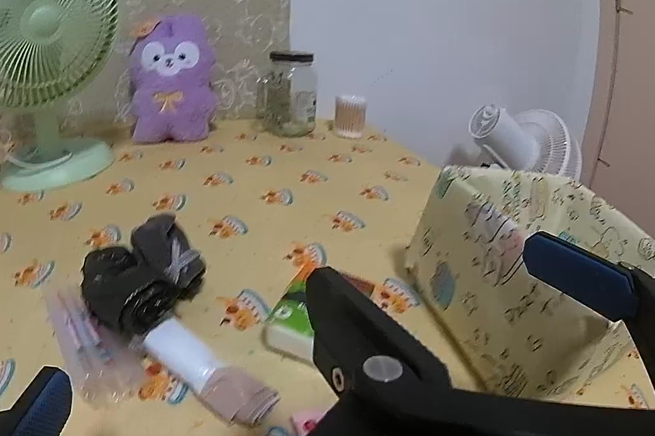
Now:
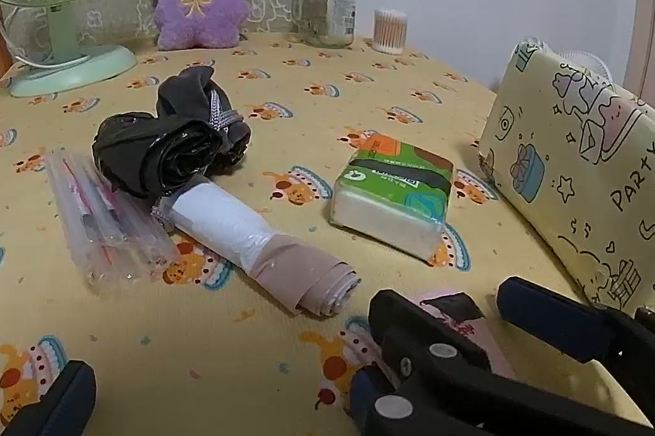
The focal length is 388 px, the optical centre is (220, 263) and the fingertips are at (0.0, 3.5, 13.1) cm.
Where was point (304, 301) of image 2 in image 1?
[236, 416]
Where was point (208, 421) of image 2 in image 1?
out of view
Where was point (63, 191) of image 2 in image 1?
[59, 323]
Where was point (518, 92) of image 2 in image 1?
[438, 216]
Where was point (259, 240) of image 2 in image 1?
[205, 373]
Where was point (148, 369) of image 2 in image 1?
out of view
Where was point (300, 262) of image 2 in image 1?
[233, 389]
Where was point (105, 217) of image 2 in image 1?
[94, 350]
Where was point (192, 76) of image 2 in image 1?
[157, 226]
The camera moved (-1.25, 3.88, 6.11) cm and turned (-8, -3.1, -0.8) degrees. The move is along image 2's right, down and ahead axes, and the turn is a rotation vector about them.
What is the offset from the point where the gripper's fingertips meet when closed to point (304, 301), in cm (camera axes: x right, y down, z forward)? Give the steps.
In image 1: (236, 416)
Lens distortion: too large to triangulate
Estimated depth ≈ 14.0 cm
Right of the camera = (x - centre x) · depth / focal length = (304 - 220) · 14.0 / 388 = 3.0 cm
Down from the camera = (y - centre y) · depth / focal length = (301 - 263) · 14.0 / 388 = 1.4 cm
Offset = (right, down, depth) - fingertips = (3.0, 1.4, 14.0) - (0.0, 3.5, 13.1) = (3.0, -2.1, 0.9) cm
Between the fingers? maybe
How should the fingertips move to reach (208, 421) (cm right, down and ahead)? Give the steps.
In image 1: out of view, so can't triangulate
Estimated depth ≈ 11.5 cm
Right of the camera ≈ -0.4 cm
Down from the camera ≈ 5.0 cm
Offset = (right, down, depth) - fingertips = (-0.4, 5.0, 11.5) - (0.0, 3.5, 13.1) = (-0.4, 1.5, -1.6) cm
Between the fingers? maybe
